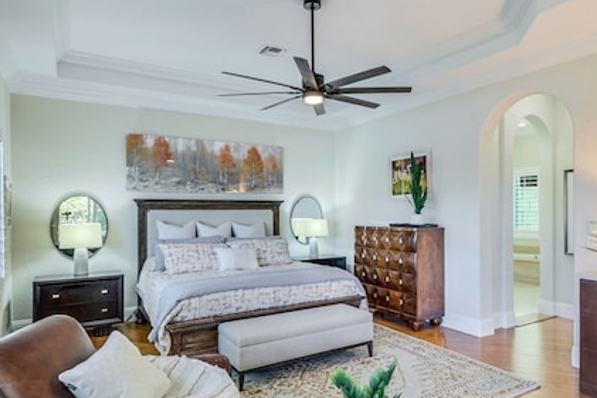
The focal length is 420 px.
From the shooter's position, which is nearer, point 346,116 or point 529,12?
point 529,12

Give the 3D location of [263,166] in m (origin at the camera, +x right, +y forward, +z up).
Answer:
(-0.50, 6.30, 0.47)

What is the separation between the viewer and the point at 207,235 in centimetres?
547

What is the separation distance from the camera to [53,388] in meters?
1.73

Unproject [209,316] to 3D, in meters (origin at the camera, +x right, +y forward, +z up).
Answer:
(-0.76, 3.68, -1.03)

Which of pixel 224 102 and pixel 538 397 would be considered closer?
pixel 538 397

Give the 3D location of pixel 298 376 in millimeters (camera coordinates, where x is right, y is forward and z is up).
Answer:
(9, 3380, -1457)

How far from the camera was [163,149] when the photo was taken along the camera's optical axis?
5.68 metres

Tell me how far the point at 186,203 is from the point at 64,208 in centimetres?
135

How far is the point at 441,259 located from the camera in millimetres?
4841

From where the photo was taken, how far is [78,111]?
17.3ft

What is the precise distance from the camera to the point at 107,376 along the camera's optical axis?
6.03 feet

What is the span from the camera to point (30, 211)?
4.98 metres

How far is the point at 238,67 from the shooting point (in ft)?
16.0

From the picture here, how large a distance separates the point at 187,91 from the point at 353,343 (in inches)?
146

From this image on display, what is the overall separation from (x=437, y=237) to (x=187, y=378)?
3.46 meters

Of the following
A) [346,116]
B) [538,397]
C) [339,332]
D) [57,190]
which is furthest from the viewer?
[346,116]

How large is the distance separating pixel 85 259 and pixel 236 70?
2728 millimetres

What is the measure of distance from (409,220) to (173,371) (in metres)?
3.82

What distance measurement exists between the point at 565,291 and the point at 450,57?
322 centimetres

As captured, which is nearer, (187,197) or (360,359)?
(360,359)

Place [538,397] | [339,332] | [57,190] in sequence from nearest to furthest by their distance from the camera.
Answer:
[538,397] < [339,332] < [57,190]

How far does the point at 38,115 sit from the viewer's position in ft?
16.7
